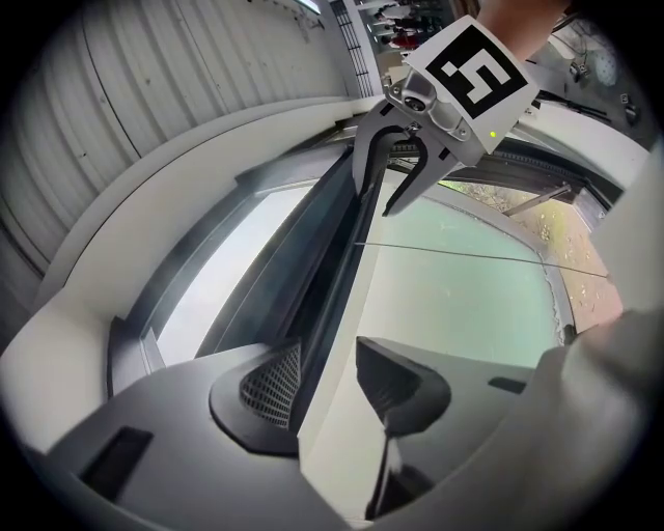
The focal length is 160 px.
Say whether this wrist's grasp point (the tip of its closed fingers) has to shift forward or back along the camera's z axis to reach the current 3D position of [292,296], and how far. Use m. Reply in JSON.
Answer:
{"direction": "forward", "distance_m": 0.028}

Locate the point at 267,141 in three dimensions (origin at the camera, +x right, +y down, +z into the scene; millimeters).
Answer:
(-436, -846, 878)

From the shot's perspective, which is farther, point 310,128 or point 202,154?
point 310,128

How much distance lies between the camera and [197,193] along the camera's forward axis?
0.586 metres

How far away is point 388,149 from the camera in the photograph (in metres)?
0.149

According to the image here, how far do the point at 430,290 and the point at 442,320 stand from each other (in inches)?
2.35

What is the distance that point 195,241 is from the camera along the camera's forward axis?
0.587m

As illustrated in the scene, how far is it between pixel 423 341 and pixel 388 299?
9.2 cm

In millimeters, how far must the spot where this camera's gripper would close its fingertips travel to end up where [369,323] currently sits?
139

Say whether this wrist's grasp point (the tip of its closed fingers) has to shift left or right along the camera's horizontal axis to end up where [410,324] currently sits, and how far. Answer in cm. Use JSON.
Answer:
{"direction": "right", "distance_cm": 12.3}

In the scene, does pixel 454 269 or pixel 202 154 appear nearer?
pixel 454 269

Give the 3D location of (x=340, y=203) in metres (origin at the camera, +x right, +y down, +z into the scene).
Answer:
(0.015, -0.086, 0.214)

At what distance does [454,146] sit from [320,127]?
1.899 m

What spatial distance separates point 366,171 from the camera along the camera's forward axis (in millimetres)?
157

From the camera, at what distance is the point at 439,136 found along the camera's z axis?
0.098 metres

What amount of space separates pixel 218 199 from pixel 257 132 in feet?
1.785

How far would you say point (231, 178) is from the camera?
28.94 inches

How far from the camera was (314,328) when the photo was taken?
12.8 centimetres

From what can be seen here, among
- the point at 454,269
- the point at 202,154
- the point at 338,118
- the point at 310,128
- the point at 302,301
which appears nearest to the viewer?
the point at 302,301

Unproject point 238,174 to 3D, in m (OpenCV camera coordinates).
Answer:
(-0.526, -0.510, 0.750)

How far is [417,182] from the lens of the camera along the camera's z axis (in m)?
0.137

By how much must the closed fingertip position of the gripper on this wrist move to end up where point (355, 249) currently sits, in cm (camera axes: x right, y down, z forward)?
(2.1, -7.1, 7.4)

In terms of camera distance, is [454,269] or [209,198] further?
[209,198]

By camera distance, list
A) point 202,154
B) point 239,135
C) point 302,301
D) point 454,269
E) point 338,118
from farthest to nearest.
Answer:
point 338,118, point 239,135, point 202,154, point 454,269, point 302,301

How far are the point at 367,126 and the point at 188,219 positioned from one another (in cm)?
83.7

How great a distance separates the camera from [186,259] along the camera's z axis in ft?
1.793

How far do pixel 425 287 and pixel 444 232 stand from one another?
195 millimetres
